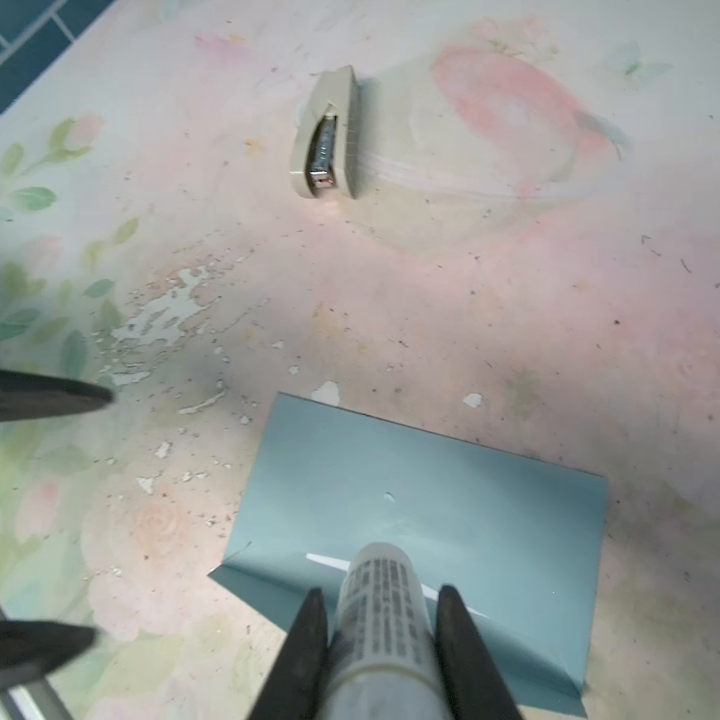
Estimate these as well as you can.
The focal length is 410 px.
> After a horizontal flip of the picture, would the beige stapler sit further to the right or left than the teal envelope?
Options: right | left
right
> From the camera's view, does putting your hand on the left side of the beige stapler and pushing move the beige stapler toward the teal envelope?
Options: yes | no
yes
> Which side of the photo, bottom or top, should a crop start from so that the teal envelope disappears before the beige stapler?
Options: top | bottom
bottom
> If a gradient fades the image to black at its bottom edge, which of the teal envelope or the beige stapler would be dimmed more?
Options: the beige stapler | the teal envelope
the teal envelope
